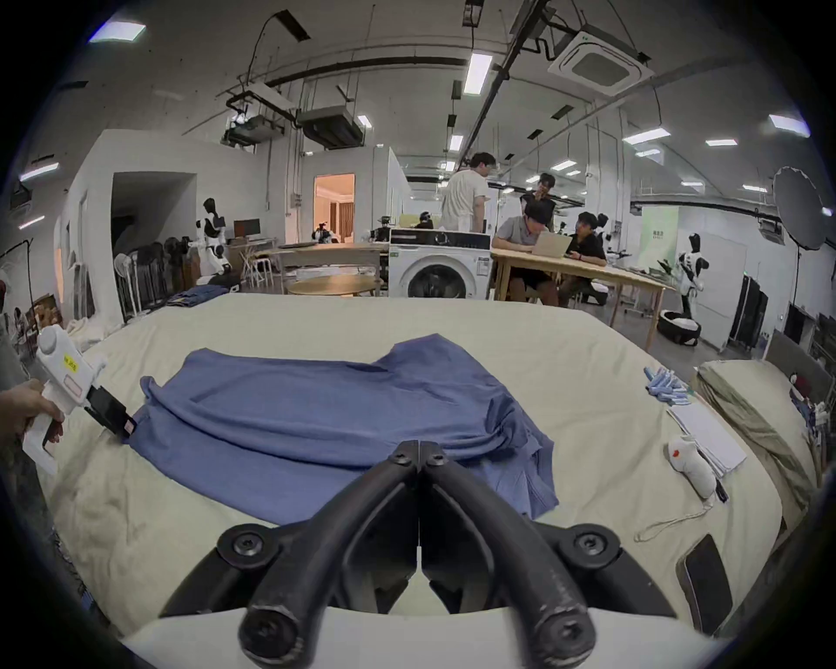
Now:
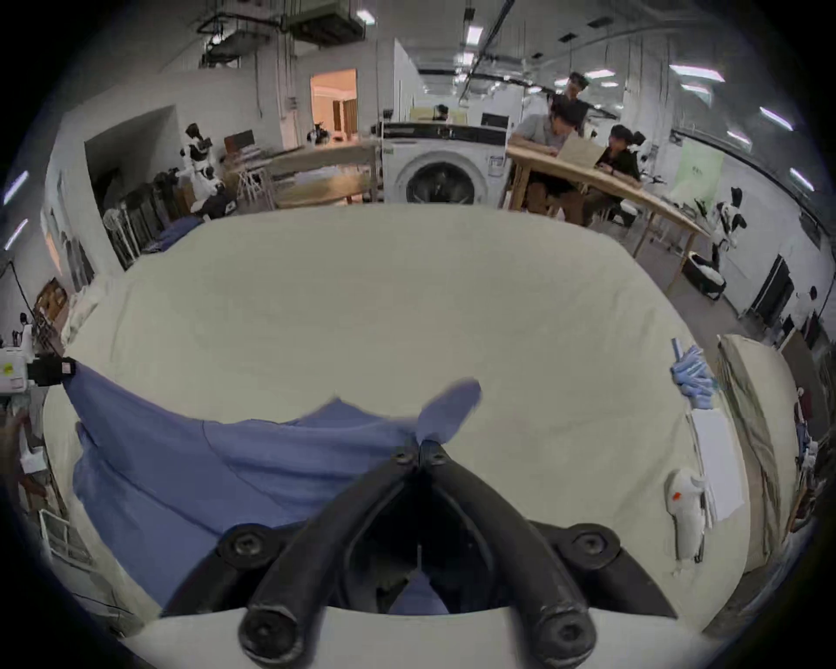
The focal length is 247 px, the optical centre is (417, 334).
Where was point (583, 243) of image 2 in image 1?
[559, 317]
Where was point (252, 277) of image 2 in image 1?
[298, 338]
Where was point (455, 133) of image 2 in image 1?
[449, 239]
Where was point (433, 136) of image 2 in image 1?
[431, 242]
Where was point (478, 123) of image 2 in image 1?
[468, 230]
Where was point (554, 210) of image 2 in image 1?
[533, 300]
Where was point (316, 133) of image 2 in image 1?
[320, 232]
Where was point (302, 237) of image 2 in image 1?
[335, 315]
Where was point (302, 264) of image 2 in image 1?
[343, 333]
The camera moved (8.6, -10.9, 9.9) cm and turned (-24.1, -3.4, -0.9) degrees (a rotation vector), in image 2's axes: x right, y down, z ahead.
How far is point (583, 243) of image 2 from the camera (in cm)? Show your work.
In image 1: (559, 317)
Lens distortion: too large to triangulate
Depth by eye ≈ 60.2 cm
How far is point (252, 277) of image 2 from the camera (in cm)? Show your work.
In image 1: (298, 338)
Lens distortion: too large to triangulate
Depth by eye ≈ 43.4 cm
